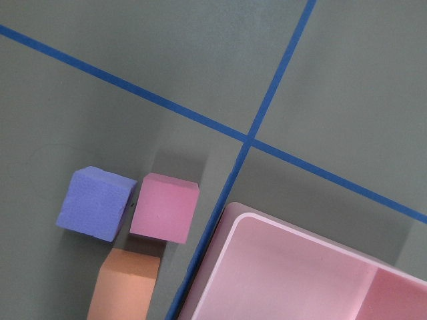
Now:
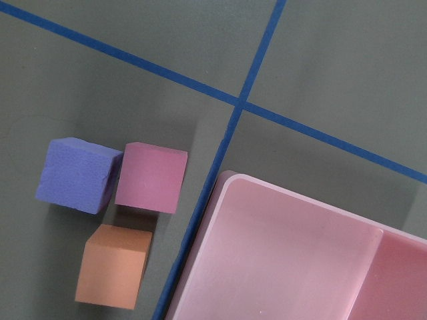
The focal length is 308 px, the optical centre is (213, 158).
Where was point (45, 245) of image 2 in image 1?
[58, 267]
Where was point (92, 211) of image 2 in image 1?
[108, 238]
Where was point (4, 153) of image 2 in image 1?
[26, 178]
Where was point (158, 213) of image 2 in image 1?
[168, 241]
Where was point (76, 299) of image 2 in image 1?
out of view
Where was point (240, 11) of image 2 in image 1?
[252, 56]
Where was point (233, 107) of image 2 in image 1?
[242, 143]
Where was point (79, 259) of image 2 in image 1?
[89, 281]
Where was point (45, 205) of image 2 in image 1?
[60, 228]
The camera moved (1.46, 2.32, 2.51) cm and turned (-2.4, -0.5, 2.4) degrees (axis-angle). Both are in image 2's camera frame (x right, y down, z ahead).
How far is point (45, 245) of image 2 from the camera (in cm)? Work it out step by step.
Same point in image 1: (58, 267)
Lens distortion: small
With the camera's turn undone = (58, 267) rotated by (2.4, 0.5, -2.4) degrees = (68, 258)
Shift in x = 68 - 45 = 23 px
Pixels from centre = 68 - 213 = -145 px
Depth = (focal length · move right - pixels from centre · move ahead) / shift = (308 · 1.46 - (-145) · 2.51) / 23 = (449.68 - (-363.95)) / 23 = 813.63 / 23 = 35.4 cm
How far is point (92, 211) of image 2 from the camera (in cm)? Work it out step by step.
Same point in image 1: (108, 238)
Lens distortion: small
With the camera's turn undone = (108, 238) rotated by (2.4, 0.5, -2.4) degrees = (115, 228)
Shift in x = 115 - 92 = 23 px
Pixels from centre = 115 - 213 = -98 px
Depth = (focal length · move right - pixels from centre · move ahead) / shift = (308 · 1.46 - (-98) · 2.51) / 23 = (449.68 - (-245.98)) / 23 = 695.66 / 23 = 30.2 cm
